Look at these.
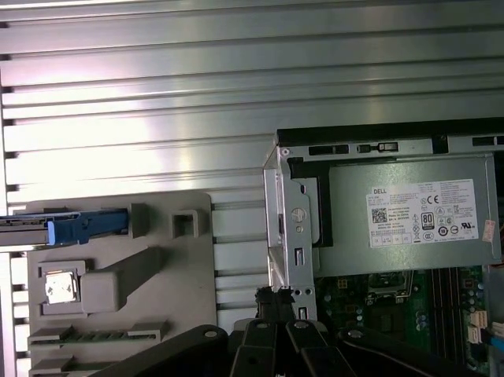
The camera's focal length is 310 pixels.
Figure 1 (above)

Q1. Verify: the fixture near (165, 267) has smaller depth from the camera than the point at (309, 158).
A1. No

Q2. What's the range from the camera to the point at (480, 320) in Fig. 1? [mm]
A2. Approx. 347 mm

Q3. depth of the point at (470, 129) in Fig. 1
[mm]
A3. Approx. 208 mm

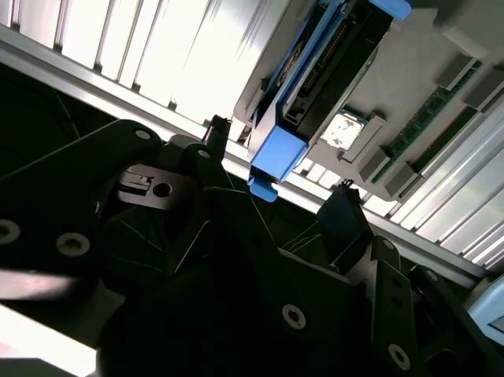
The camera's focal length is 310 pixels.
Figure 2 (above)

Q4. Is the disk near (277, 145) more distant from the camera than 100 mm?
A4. Yes

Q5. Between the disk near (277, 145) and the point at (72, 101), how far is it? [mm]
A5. Approx. 1245 mm

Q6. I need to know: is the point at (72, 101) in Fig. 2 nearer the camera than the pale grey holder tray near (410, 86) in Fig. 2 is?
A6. No

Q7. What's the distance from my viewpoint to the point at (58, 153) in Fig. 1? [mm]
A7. Approx. 370 mm

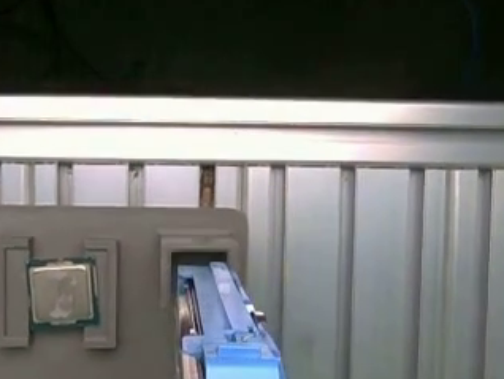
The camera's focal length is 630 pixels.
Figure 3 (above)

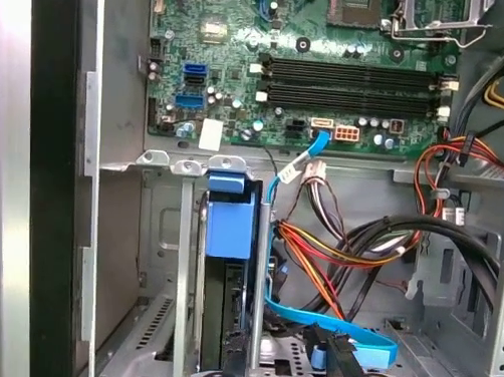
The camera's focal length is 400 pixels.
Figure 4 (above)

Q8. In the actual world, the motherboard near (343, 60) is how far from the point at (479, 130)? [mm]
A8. Approx. 131 mm

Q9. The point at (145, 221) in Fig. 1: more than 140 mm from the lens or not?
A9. Yes

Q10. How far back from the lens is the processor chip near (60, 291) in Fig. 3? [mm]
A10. Approx. 325 mm

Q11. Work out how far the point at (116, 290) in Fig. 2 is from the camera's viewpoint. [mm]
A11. Approx. 67 mm

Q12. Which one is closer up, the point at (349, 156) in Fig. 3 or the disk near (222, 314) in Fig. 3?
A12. The disk near (222, 314) in Fig. 3

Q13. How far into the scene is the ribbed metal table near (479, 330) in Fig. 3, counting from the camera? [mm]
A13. Approx. 375 mm

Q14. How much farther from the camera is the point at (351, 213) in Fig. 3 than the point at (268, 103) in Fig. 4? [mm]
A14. 48 mm

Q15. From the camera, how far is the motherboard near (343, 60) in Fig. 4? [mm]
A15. Approx. 318 mm

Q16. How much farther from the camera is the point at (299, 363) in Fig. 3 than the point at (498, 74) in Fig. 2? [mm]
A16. 94 mm

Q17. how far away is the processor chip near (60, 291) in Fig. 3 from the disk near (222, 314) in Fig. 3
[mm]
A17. Approx. 168 mm

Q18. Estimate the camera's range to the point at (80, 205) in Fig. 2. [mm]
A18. Approx. 67 mm

